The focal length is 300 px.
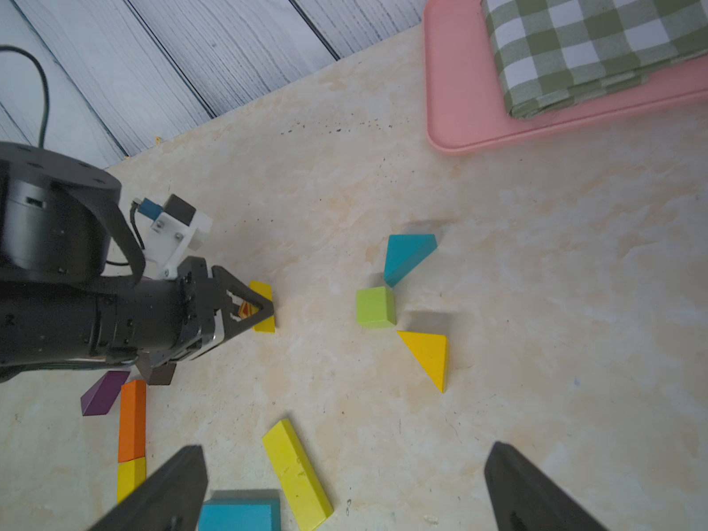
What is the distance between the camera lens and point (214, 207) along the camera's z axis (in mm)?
432

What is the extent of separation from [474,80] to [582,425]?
30.5 cm

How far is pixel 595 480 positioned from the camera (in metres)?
0.198

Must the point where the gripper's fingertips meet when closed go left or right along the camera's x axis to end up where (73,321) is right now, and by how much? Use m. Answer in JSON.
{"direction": "left", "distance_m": 0.178}

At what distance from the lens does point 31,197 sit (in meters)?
0.150

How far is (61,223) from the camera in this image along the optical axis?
160 mm

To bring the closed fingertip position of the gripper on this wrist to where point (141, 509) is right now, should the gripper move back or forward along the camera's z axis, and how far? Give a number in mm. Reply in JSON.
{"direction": "back", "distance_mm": 31}

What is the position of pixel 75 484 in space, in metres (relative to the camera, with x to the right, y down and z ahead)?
(-0.387, 0.282, 0.388)

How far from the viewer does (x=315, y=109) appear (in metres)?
0.411

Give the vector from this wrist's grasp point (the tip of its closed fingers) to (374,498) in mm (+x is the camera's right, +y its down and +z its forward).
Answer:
(18, 130, 152)

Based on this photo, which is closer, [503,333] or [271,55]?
[503,333]

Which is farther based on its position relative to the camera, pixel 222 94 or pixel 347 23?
pixel 222 94

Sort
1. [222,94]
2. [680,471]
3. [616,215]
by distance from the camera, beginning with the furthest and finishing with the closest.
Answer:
1. [222,94]
2. [616,215]
3. [680,471]

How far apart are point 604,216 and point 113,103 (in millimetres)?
683

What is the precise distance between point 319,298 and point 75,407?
0.435m

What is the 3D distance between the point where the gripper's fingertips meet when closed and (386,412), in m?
0.185

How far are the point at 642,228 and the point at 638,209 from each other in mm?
15

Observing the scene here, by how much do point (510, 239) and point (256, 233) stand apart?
29.1 cm

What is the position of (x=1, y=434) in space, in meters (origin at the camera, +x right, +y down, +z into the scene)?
(-0.612, 0.272, 0.489)

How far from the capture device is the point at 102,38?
42.1 cm

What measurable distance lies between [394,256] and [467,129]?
0.146 metres

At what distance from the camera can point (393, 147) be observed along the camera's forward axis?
0.342 metres

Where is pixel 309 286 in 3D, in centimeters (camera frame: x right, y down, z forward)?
(-5.0, 2.3, 33.1)

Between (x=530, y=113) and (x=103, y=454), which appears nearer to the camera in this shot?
(x=530, y=113)

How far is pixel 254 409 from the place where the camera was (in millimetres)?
314

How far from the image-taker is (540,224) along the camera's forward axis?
0.850 ft

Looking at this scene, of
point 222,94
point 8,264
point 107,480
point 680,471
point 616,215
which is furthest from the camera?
point 222,94
